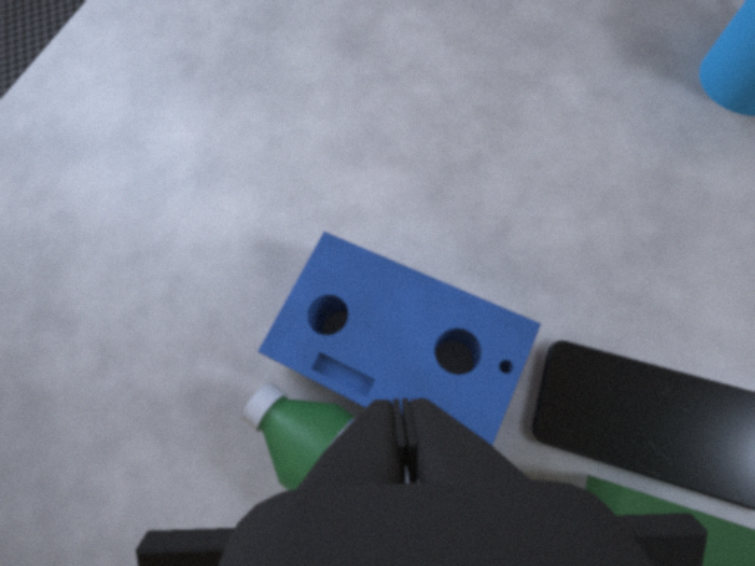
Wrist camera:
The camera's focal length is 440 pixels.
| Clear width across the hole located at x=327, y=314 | 2.8 cm |
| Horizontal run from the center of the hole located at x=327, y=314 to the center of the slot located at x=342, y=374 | 4.0 cm |
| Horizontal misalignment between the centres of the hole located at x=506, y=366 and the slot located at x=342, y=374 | 10.2 cm |
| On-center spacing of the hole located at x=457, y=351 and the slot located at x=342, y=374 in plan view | 7.4 cm |
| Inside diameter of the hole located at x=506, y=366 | 0.9 cm |
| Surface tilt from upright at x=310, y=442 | 79° |
